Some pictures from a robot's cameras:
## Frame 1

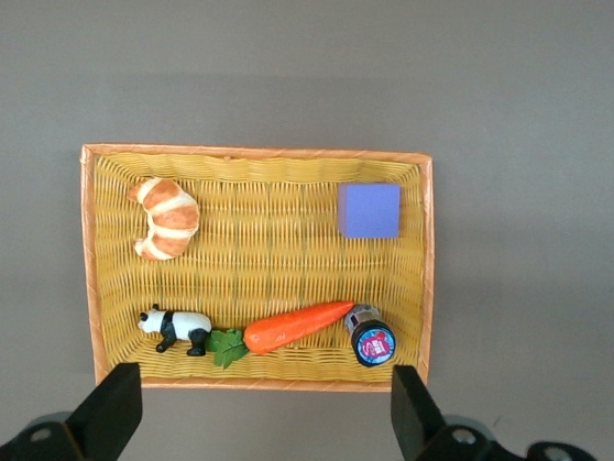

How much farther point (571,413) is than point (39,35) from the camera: 9.9 cm.
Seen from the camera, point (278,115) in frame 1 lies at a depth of 53.3 cm.
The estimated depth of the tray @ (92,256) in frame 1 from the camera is 47.6 cm.
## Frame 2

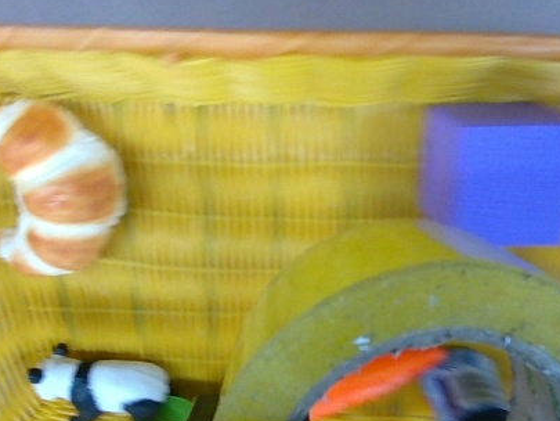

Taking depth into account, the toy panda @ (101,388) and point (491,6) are 32.2 cm apart.
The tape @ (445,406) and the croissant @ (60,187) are 24.9 cm apart.
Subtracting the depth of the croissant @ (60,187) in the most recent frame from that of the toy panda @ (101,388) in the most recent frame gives 6.1 cm.
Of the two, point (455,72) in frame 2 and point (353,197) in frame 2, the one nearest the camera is point (455,72) in frame 2.
